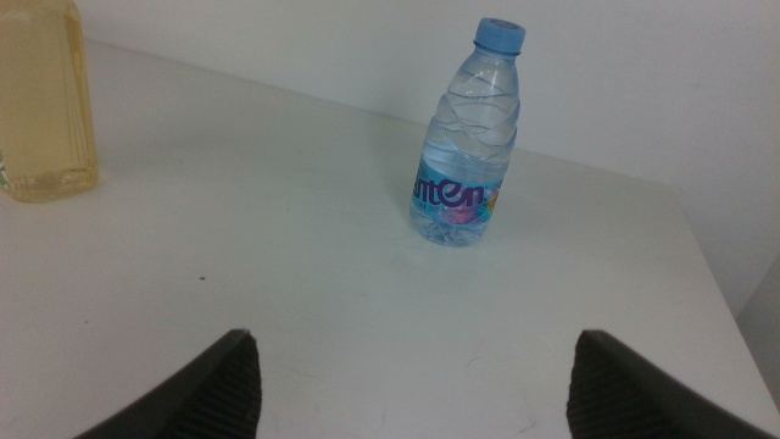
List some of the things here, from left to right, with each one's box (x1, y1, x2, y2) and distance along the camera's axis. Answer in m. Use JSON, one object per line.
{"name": "yellow liquid bottle", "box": [0, 0, 98, 202], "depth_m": 0.377}
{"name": "clear plastic water bottle", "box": [411, 18, 525, 246], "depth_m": 0.380}

